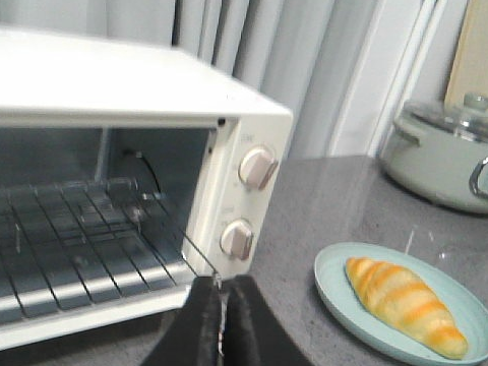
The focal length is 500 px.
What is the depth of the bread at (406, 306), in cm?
54.5
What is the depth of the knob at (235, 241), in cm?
47.4
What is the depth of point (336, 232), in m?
0.708
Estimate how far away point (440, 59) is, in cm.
106.5
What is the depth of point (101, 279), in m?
0.428
